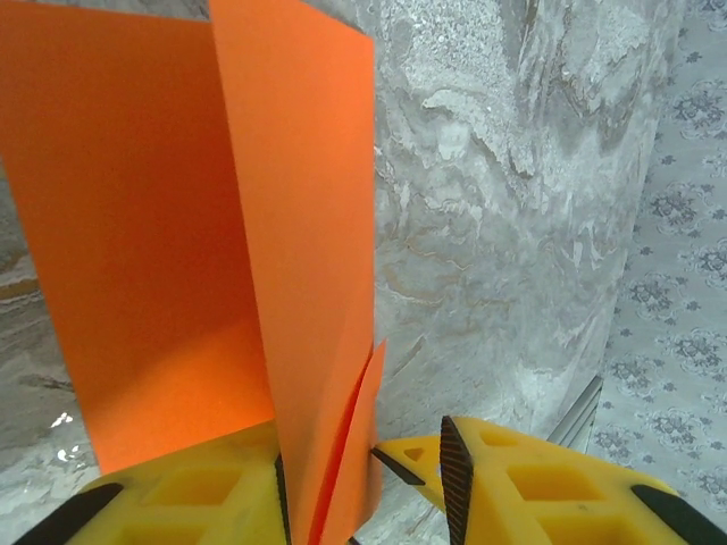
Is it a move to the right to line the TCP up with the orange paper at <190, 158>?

no

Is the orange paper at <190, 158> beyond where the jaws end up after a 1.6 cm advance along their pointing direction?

yes

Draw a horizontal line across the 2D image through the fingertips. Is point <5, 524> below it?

yes

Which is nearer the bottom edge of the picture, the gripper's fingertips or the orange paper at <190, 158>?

the gripper's fingertips

